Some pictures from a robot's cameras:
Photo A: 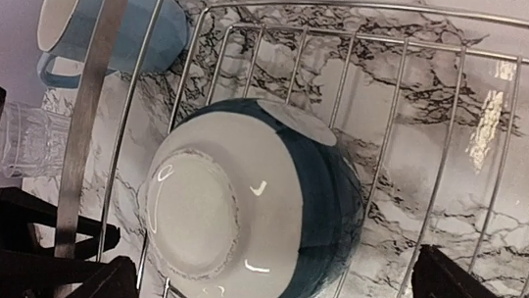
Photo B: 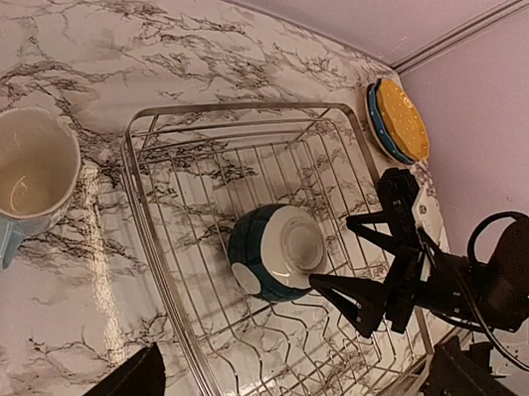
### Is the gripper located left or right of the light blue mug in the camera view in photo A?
right

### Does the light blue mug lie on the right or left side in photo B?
left

